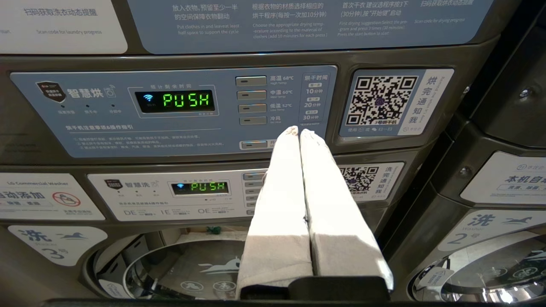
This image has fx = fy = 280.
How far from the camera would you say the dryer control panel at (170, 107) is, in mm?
approx. 267 mm
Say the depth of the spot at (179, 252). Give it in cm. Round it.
approx. 55 cm
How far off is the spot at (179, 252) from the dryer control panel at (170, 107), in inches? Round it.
approx. 15 in
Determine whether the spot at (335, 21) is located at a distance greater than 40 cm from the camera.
nope
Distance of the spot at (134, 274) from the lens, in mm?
approx. 594 mm
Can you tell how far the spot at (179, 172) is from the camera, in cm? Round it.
approx. 34 cm
